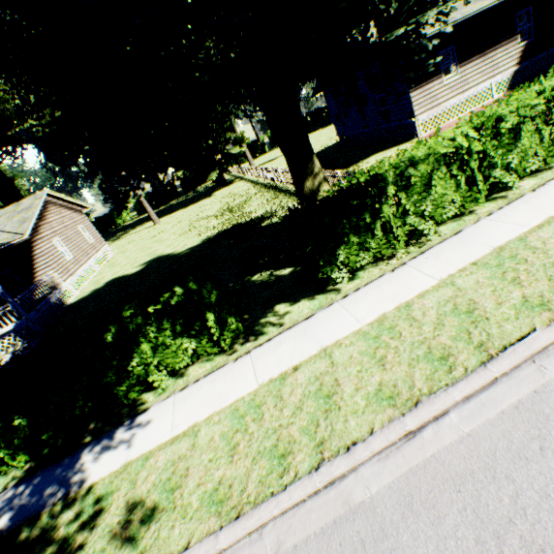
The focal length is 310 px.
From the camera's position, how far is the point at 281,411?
503cm

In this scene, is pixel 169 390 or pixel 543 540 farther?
pixel 169 390

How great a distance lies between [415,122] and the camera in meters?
16.5

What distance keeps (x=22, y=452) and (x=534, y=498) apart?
8875 millimetres

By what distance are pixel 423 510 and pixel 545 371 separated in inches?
91.0

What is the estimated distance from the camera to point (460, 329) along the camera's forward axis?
4.79m

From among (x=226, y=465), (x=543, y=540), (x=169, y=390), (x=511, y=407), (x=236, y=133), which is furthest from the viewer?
(x=236, y=133)

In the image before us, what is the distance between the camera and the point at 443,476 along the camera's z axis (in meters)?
3.43

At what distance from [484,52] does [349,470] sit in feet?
70.5

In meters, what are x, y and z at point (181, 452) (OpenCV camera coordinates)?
(-1.56, 2.89, 5.24)

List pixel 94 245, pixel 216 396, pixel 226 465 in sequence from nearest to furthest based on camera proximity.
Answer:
pixel 226 465, pixel 216 396, pixel 94 245

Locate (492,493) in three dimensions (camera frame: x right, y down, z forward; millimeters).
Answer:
(2168, 2169, 3117)

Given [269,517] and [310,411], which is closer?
[269,517]

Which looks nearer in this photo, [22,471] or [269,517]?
[269,517]

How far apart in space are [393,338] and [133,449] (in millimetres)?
5094

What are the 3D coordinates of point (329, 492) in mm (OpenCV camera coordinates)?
(646, 2609, 3824)

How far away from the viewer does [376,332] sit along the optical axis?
5556 mm

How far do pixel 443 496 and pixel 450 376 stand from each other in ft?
4.87

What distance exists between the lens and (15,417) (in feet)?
21.8

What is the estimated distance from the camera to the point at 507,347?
420 centimetres

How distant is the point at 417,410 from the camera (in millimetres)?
4044

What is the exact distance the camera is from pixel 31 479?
6.40m

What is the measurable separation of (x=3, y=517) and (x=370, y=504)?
664cm
